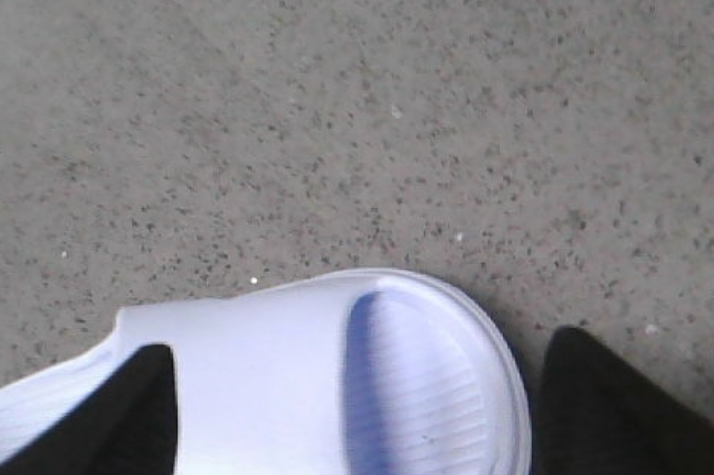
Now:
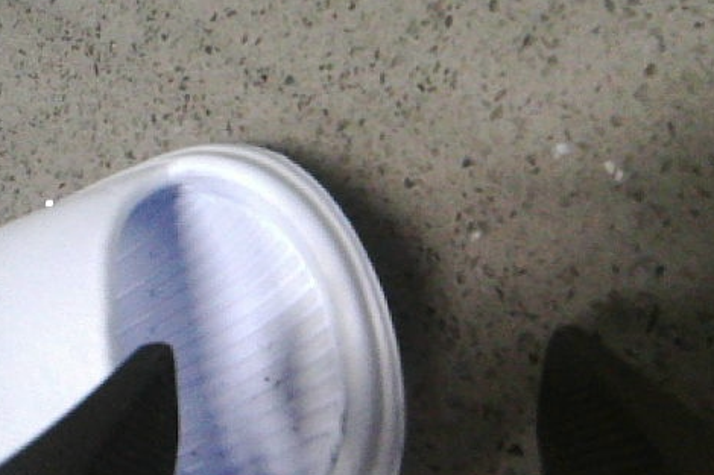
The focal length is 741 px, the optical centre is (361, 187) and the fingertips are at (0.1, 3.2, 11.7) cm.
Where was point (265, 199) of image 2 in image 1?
[447, 315]
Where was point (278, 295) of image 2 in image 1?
[443, 381]
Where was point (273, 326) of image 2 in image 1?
[435, 401]
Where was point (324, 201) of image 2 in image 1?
[491, 326]
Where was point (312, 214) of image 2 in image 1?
[483, 333]
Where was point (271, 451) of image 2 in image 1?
out of view
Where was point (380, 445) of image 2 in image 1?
out of view
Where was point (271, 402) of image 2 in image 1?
[425, 452]
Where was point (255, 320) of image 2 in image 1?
[421, 395]
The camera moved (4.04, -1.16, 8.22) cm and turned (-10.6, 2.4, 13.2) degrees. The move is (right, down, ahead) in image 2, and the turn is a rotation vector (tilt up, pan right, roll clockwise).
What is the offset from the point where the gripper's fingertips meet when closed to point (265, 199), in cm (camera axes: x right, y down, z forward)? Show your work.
Match in image 1: (447, 315)
Lens distortion: small
Corrected for the turn = (447, 315) rotated by (10.6, -2.4, -13.2) degrees = (426, 159)
Shift in x = 426 - 265 = 161 px
Pixels from centre = 426 - 361 = 65 px
Depth = (focal length * move right - pixels from centre * move ahead) / shift = (741 * 4.04 - 65 * 8.22) / 161 = (2993.64 - 534.3) / 161 = 2459.34 / 161 = 15.3 cm
Right of the camera = (x - centre x) * depth / focal length = (265 - 361) * 15.3 / 741 = -2.0 cm
Down from the camera = (y - centre y) * depth / focal length = (199 - 187) * 15.3 / 741 = 0.2 cm
From the fingertips = (right, down, depth) - fingertips = (-2.0, 0.2, 15.3) - (0.1, 3.2, 11.7) = (-2.1, -3.0, 3.6) cm
Would the fingertips close on that exact spot? no
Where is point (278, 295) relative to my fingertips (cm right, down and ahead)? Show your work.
Match in image 1: (443, 381)
Lens distortion: small
Corrected for the turn = (443, 381) rotated by (10.6, -2.4, -13.2) degrees = (435, 221)
Shift in x = 435 - 278 = 157 px
Pixels from centre = 435 - 361 = 74 px
Depth = (focal length * move right - pixels from centre * move ahead) / shift = (741 * 4.04 - 74 * 8.22) / 157 = (2993.64 - 608.28) / 157 = 2385.36 / 157 = 15.2 cm
Right of the camera = (x - centre x) * depth / focal length = (278 - 361) * 15.2 / 741 = -1.7 cm
Down from the camera = (y - centre y) * depth / focal length = (295 - 187) * 15.2 / 741 = 2.2 cm
From the fingertips = (right, down, depth) - fingertips = (-1.7, 2.2, 15.2) - (0.1, 3.2, 11.7) = (-1.8, -1.0, 3.5) cm
Would the fingertips close on that exact spot? no
